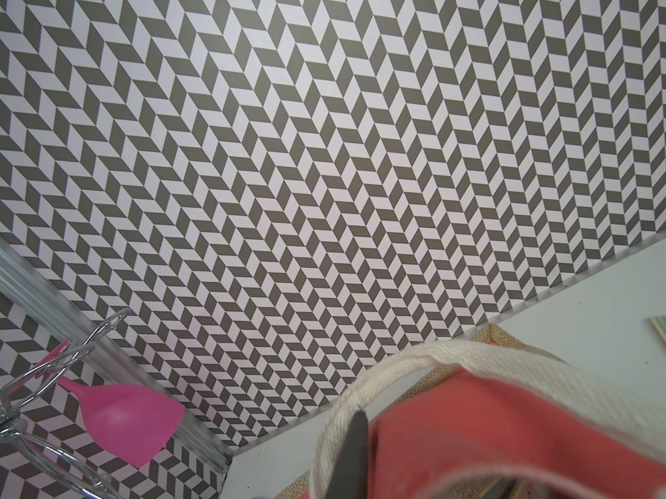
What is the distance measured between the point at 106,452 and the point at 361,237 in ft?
1.593

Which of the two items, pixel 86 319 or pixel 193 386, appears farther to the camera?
pixel 193 386

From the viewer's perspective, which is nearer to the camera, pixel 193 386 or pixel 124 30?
pixel 124 30

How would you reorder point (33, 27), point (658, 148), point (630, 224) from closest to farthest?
1. point (33, 27)
2. point (658, 148)
3. point (630, 224)

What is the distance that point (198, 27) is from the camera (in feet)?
1.127

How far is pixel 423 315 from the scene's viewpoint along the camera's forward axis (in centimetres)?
47.6

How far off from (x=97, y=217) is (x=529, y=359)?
0.513 m

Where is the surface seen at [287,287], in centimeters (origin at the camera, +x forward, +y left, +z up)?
(45.3, 6.9, -6.0)

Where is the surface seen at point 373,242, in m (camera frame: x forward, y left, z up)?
(0.432, -0.066, 0.009)

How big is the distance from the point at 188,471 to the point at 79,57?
0.600m

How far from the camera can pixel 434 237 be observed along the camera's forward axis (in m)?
0.432

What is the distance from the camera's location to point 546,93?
1.201ft

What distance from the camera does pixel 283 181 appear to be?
400mm

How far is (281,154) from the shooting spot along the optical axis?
38.9 centimetres

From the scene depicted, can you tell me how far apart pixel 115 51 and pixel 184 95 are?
0.078 metres

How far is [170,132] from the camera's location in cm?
37.9

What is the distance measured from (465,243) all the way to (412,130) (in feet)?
0.602

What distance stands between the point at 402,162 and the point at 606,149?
307 millimetres

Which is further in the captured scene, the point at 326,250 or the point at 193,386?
the point at 193,386

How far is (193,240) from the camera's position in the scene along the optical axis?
42.6 cm

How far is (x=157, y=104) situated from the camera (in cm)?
36.9

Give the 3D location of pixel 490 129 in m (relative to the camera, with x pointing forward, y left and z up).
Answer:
(0.381, -0.222, 0.157)

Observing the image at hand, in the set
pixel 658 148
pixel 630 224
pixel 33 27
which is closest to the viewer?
pixel 33 27
